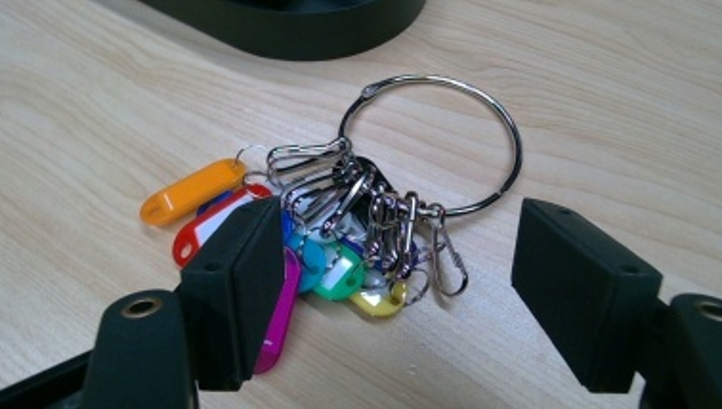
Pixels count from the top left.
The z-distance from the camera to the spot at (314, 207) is 17 cm.
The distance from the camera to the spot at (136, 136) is 20 cm.
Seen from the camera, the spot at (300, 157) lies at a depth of 19 cm.
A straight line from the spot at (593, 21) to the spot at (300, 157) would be 20 cm long.
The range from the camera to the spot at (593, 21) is 25 cm.
